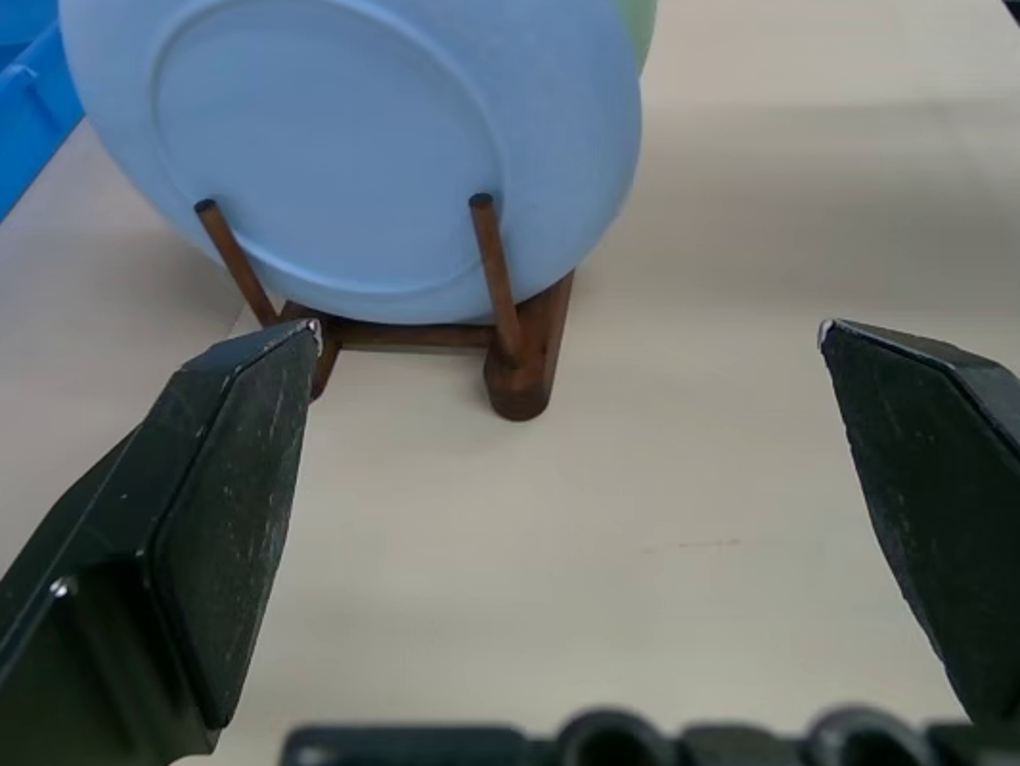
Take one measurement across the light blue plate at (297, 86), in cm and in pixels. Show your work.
Actual size ≈ 16.8 cm
Edges: (77, 86), (636, 86)
Size in the image = 636 - 77 = 559 px
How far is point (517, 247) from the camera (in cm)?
24.4
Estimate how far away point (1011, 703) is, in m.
0.066
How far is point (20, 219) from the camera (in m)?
0.425
